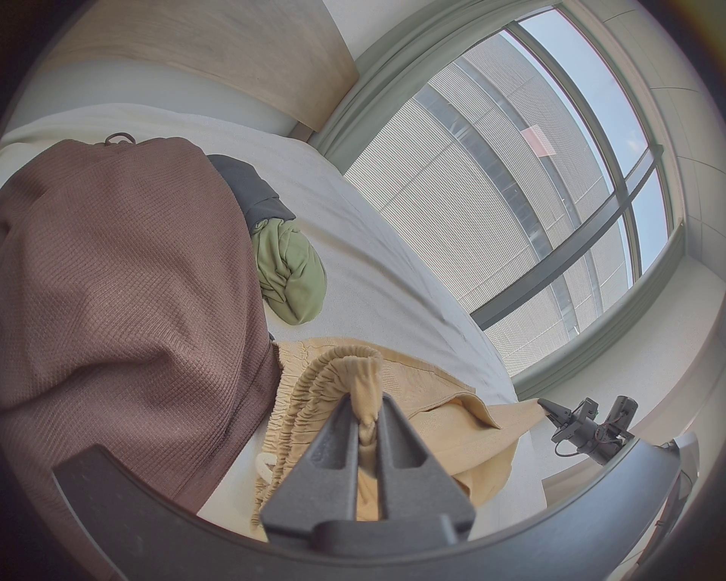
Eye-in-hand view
### The spot at pixel <508, 343> and the spot at pixel <519, 216>: which of them is farther from the lens? Tell me briefly.
the spot at pixel <508, 343>

### the depth at the spot at pixel <532, 288>? Tell me briefly.
That's 42.2 inches.

### depth of the spot at pixel <313, 251>
Tell me briefly.
About 9.6 inches.

### Determine whether the spot at pixel <484, 339> is positioned at a distance of less than 20 inches from the camera. (Y/N)
N

